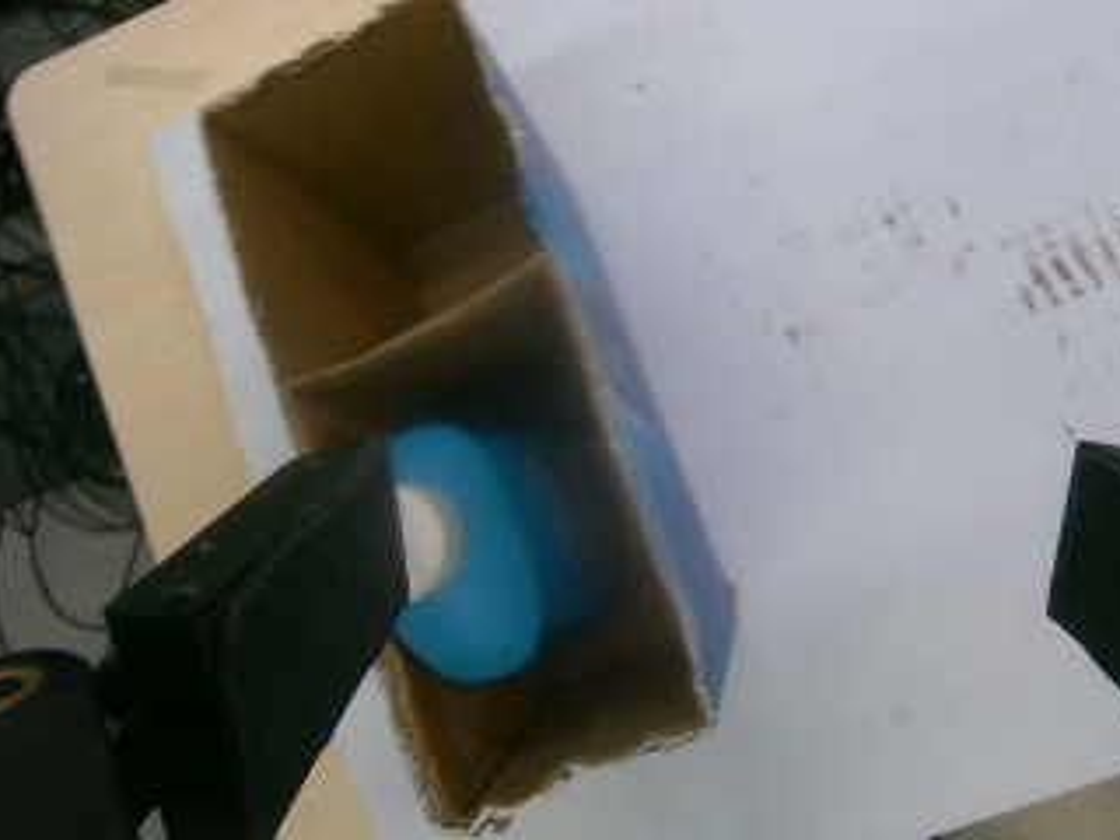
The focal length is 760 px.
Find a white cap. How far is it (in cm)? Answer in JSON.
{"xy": [425, 516], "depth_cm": 22.3}
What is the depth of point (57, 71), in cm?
46.4
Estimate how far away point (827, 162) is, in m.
0.382
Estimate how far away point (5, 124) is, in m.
1.131
